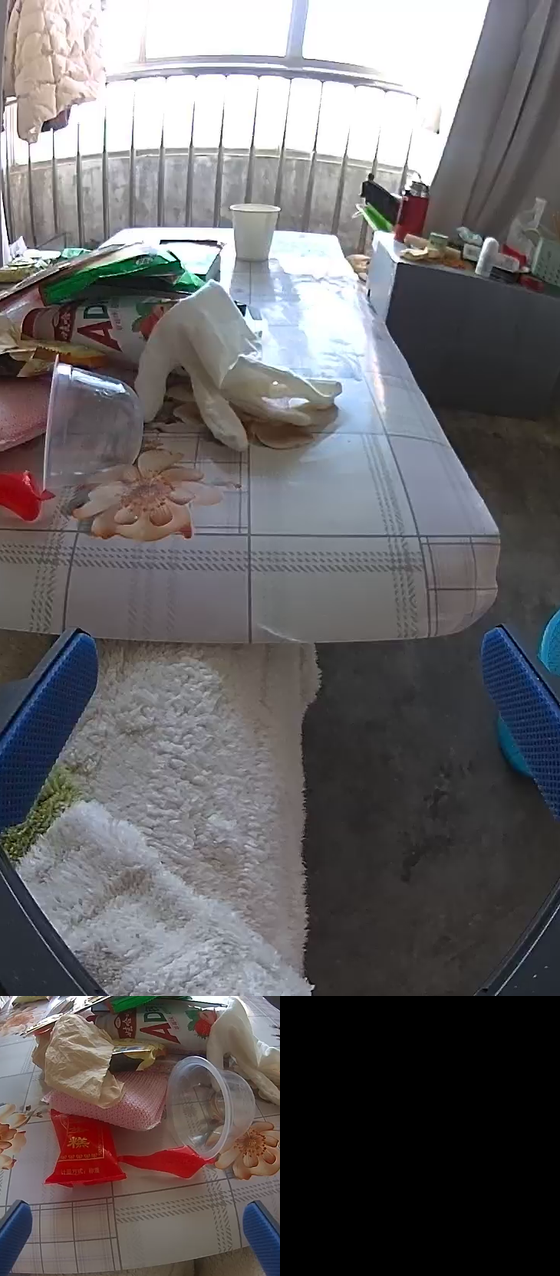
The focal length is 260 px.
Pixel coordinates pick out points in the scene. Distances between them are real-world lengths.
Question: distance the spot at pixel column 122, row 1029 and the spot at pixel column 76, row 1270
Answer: My estimate is 27.6 cm.

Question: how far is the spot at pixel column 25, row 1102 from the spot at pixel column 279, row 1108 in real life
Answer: Straight line: 30.2 cm.

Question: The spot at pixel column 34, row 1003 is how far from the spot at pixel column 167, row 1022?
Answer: Best guess: 39.0 cm.

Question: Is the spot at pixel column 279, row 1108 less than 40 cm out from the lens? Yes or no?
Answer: Yes

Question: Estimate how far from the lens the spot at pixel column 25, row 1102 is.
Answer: I'd say 29.6 cm.

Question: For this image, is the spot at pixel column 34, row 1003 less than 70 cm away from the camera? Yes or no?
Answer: Yes

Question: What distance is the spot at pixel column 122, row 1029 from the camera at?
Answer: Estimated at 31.2 cm.

